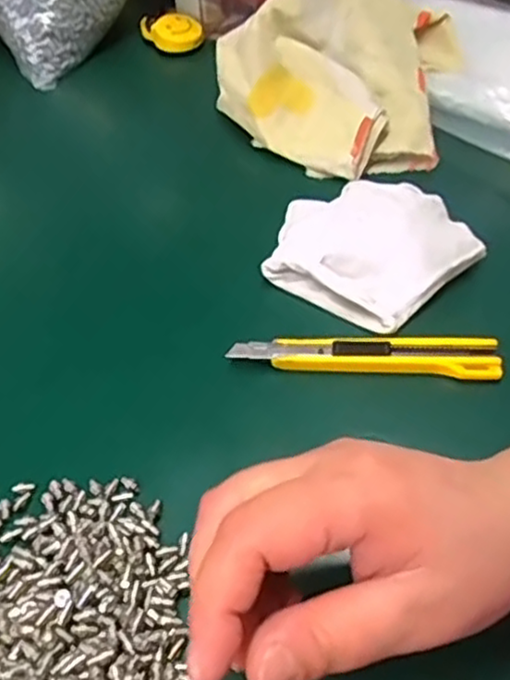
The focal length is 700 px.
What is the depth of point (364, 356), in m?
0.354
